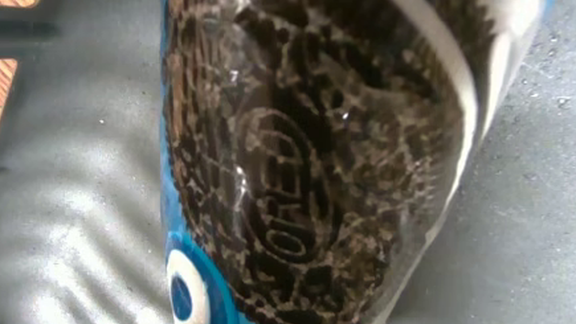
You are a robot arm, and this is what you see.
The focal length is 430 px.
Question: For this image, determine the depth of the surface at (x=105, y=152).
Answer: Around 0.102 meters.

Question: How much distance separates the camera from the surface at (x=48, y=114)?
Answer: About 0.091 meters from the camera.

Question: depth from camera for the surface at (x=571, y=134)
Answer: Estimated at 0.075 meters.

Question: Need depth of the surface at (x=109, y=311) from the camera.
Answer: Roughly 0.123 meters.

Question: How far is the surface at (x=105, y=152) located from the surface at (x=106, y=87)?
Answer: The distance is about 0.017 meters.

